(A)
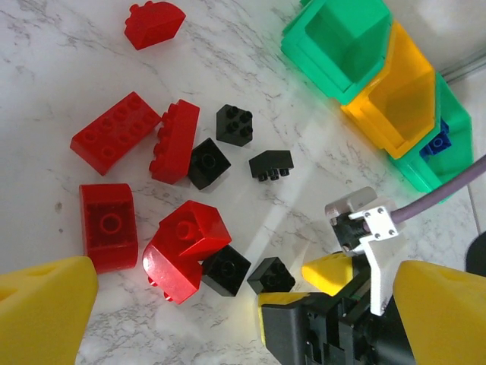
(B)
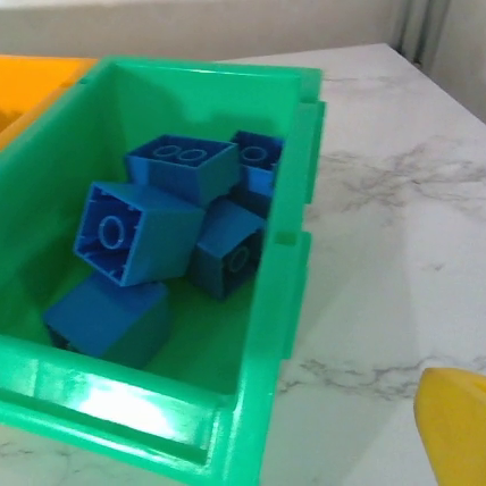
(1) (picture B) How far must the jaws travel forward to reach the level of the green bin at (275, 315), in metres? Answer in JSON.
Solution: {"result_m": 0.034}
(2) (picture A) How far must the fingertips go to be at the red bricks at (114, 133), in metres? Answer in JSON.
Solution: {"result_m": 0.168}
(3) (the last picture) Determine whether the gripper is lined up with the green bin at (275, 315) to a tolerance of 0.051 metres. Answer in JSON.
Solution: {"result": true}
